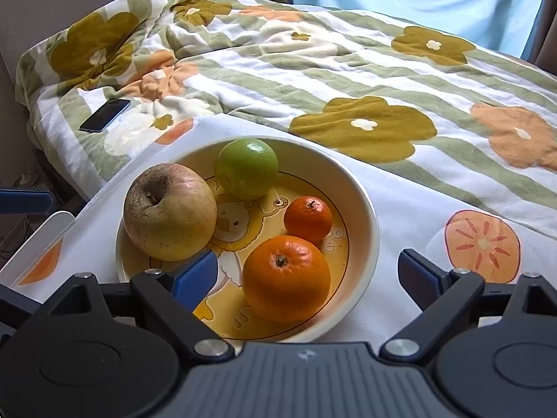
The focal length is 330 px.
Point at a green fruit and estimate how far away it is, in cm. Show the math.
Location: (246, 167)
Endpoints: (233, 195), (260, 140)
Span in pixels = sqrt((260 - 233)^2 + (195 - 140)^2) = 61 px
True span: about 5.0 cm
Distance from the camera = focal length * true span / span in pixels = 330 * 5.0 / 61 = 27.0 cm
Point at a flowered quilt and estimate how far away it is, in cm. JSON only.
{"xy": [459, 117], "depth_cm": 68.0}
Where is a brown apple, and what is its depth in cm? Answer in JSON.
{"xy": [169, 204], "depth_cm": 19.9}
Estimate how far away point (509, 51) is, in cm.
117.3
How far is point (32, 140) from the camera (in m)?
0.841
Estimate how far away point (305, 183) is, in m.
0.288
